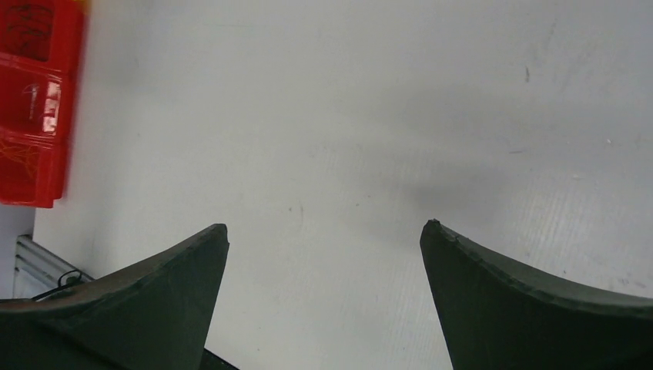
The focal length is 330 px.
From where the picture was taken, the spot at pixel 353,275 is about 0.366 metres away.
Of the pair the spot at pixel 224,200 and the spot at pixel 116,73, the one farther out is the spot at pixel 116,73.
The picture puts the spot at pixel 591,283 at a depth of 0.273 metres.
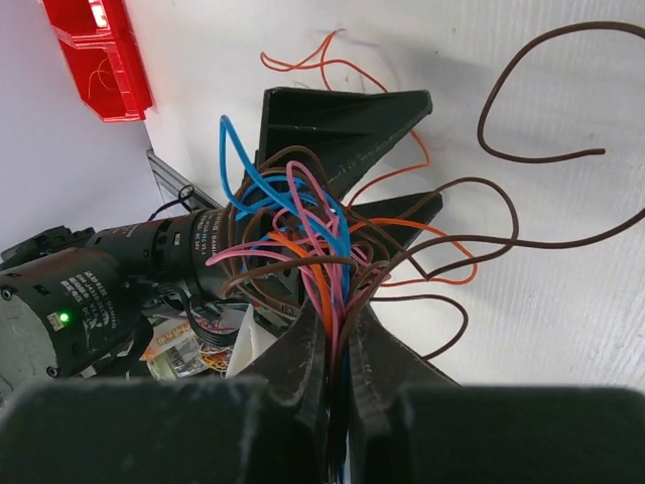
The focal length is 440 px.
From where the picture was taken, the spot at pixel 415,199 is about 0.295 metres away.
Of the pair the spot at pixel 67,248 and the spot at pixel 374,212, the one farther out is the spot at pixel 374,212.
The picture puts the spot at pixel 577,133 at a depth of 0.202 metres.
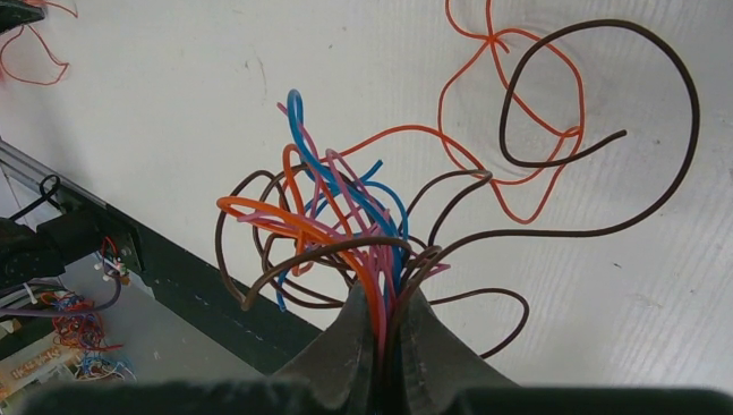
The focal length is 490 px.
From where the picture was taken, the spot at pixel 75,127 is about 0.611 metres away.
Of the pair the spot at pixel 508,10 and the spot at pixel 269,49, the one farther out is the spot at pixel 269,49.
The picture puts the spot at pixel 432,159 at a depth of 0.303 metres.
